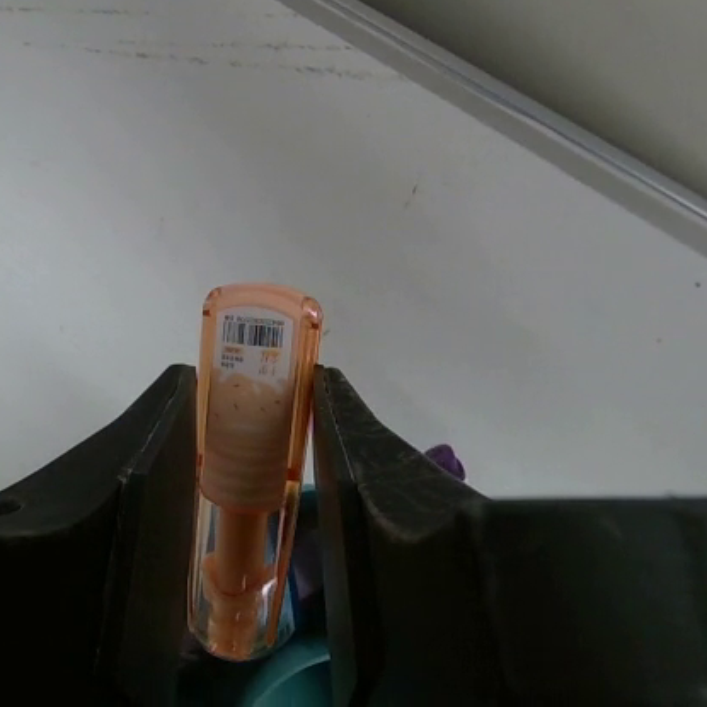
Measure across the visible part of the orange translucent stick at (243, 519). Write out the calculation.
Real size: about 8.4 cm
Edge pixels: (230, 660), (265, 285)
Size in the image = sqrt((265 - 230)^2 + (660 - 285)^2) = 377 px
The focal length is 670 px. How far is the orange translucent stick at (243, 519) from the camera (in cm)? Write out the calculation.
Depth = focal length * real size / size in the image = 670 * 8.4 / 377 = 14.9 cm
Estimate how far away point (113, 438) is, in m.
0.100
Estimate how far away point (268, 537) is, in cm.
14.4
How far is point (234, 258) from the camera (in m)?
0.339
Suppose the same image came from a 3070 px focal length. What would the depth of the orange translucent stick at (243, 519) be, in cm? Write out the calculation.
Depth = focal length * real size / size in the image = 3070 * 8.4 / 377 = 68.4 cm
